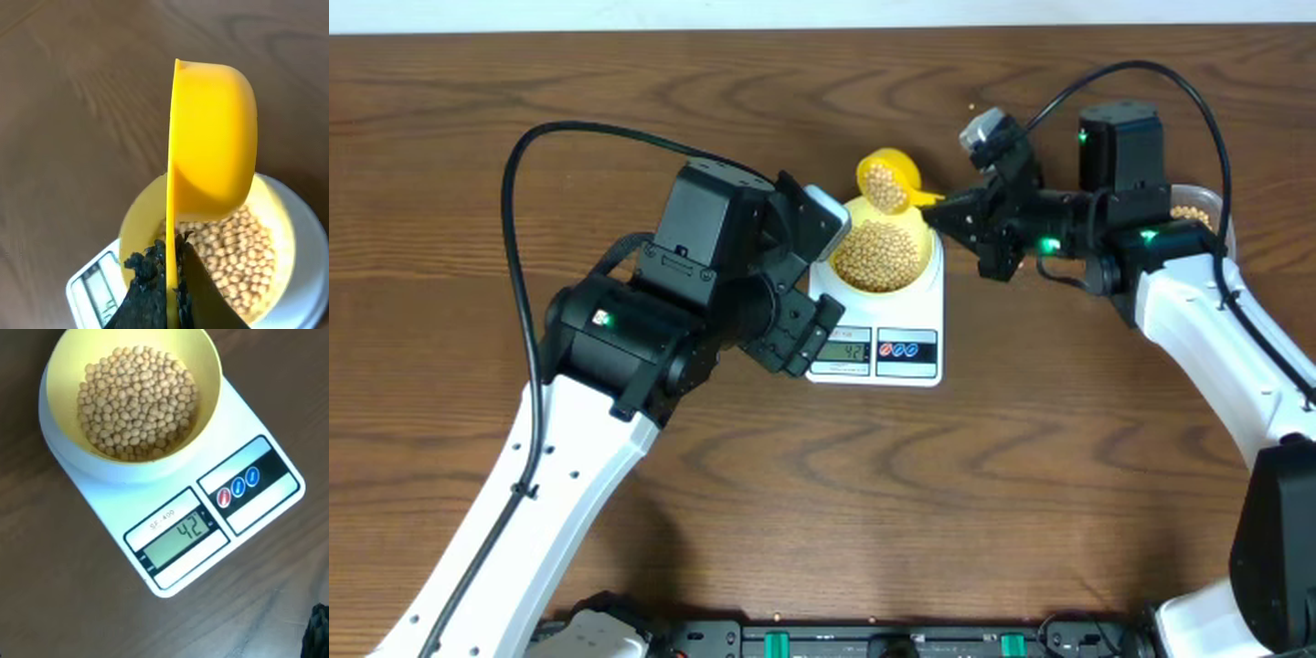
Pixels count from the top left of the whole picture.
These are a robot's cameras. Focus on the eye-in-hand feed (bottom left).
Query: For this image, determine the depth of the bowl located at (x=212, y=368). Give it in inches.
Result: Around 10.9 inches.
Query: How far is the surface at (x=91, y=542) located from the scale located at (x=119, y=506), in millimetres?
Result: Around 44 millimetres.
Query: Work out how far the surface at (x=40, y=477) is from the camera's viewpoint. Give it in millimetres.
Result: Around 342 millimetres.
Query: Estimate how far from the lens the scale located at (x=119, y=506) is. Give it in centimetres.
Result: Around 31.6 centimetres.
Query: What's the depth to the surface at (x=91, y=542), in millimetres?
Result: Around 334 millimetres.
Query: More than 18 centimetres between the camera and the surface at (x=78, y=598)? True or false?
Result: True.
